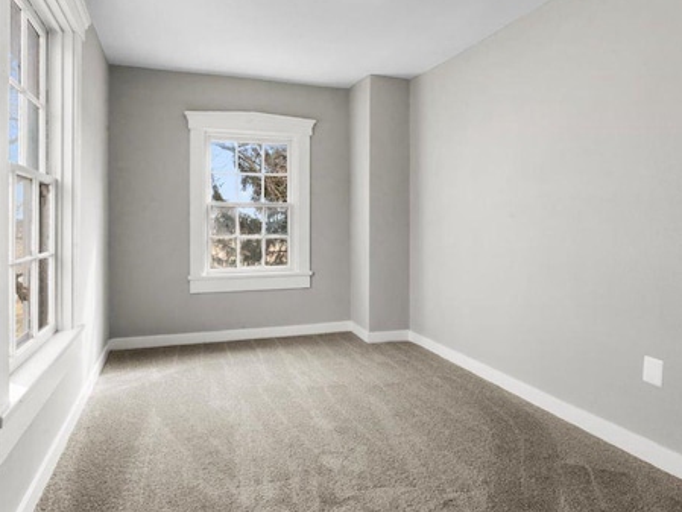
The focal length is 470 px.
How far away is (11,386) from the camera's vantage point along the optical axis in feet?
5.87

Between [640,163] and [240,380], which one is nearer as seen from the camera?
[640,163]

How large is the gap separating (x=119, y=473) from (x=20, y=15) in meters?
2.12

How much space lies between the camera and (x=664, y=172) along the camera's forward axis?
233 cm

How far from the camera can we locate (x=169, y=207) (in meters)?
4.30

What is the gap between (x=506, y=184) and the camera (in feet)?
11.1

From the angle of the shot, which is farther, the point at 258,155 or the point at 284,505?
the point at 258,155

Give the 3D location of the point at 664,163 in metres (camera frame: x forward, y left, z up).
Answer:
(2.33, -1.56, 0.45)

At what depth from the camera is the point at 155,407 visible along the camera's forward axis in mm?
2945

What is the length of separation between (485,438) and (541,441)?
29 centimetres

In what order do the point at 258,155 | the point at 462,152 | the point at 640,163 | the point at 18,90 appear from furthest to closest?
the point at 258,155 → the point at 462,152 → the point at 640,163 → the point at 18,90

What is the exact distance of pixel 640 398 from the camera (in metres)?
2.49

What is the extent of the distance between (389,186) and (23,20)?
316 cm

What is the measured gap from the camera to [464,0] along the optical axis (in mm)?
2922

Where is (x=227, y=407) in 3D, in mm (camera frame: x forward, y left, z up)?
(2964, 710, -935)

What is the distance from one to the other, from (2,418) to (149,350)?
2798 millimetres

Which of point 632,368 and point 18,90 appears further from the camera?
point 632,368

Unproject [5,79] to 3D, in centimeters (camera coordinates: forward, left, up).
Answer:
(148, 111, 58)

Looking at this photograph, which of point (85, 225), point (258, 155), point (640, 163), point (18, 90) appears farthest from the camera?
point (258, 155)

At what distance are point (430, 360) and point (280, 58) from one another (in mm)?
2846

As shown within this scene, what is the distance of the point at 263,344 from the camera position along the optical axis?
4.44 metres

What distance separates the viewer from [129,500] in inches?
78.3

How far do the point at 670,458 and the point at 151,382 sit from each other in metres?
3.09
